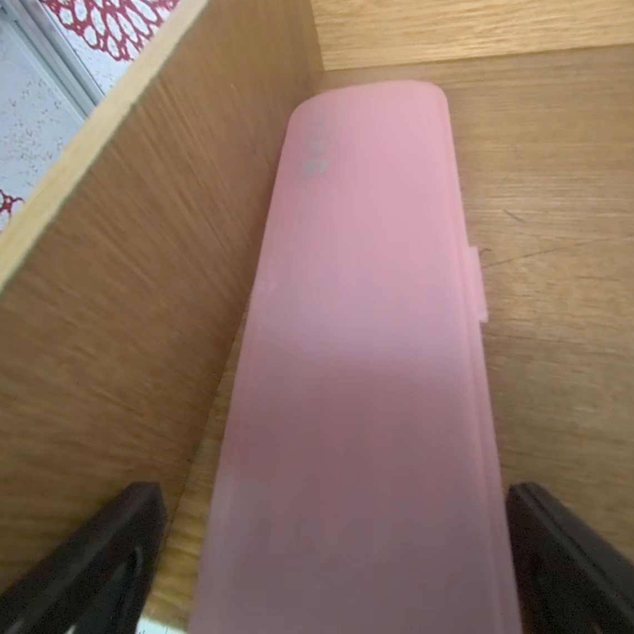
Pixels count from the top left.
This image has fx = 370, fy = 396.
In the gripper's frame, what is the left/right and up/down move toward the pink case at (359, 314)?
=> Right by 7 millimeters / up by 32 millimeters.
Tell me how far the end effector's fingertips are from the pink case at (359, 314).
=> About 50 millimeters.
